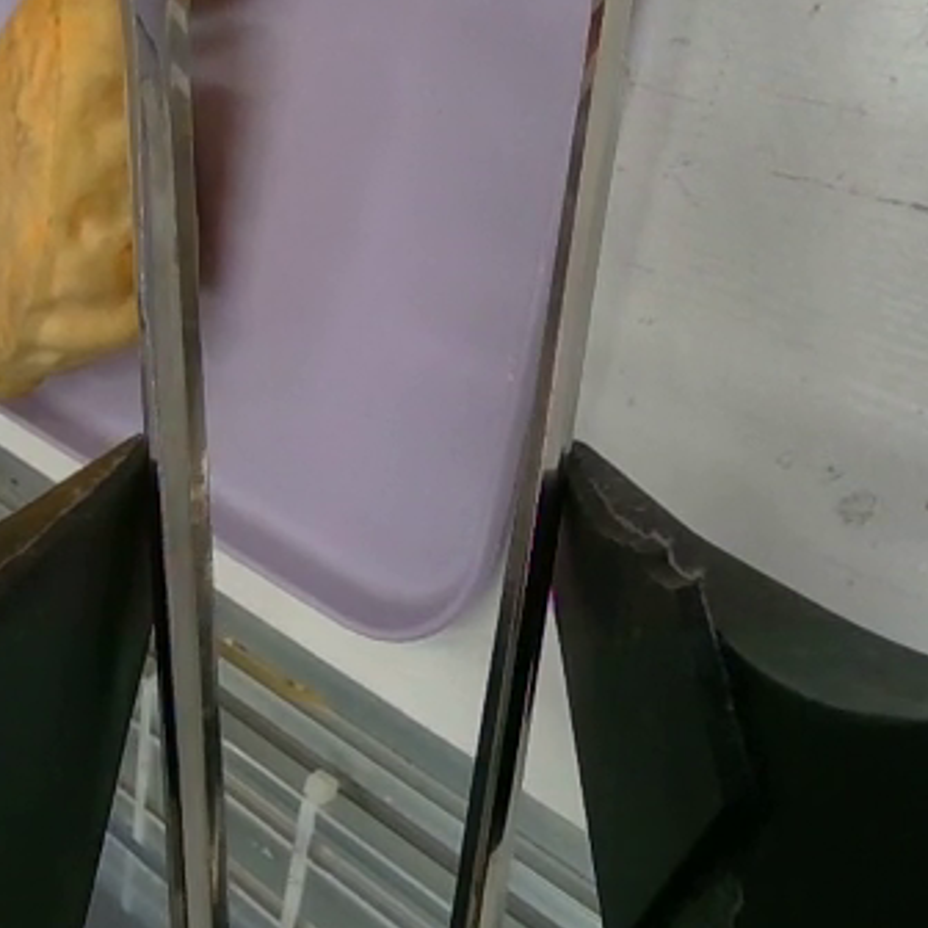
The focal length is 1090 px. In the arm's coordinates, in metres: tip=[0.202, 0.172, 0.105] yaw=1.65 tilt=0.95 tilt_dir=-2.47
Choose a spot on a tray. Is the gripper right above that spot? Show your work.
Tray: at (393, 34)
Where the gripper would land: (653, 373)
Gap right in the image ≈ -0.064 m
Gap up in the image ≈ 0.071 m
Image right, in the arm's axes = (cos(yaw), sin(yaw)) = (cos(1.65), sin(1.65)) = (-0.079, 0.997)
Image up, in the arm's axes = (-sin(yaw), cos(yaw)) = (-0.997, -0.079)
Move = gap right × image right + gap up × image up = -0.064 × (-0.079, 0.997) + 0.071 × (-0.997, -0.079) = (-0.066, -0.069) m
Target = tip + move = (0.202, 0.172) + (-0.066, -0.069) = (0.136, 0.103) m
Length of the move = √((-0.066)² + (-0.069)²) = 0.095 m
Lined up (within 0.02 m)? 0.095 ≥ 0.02, so no
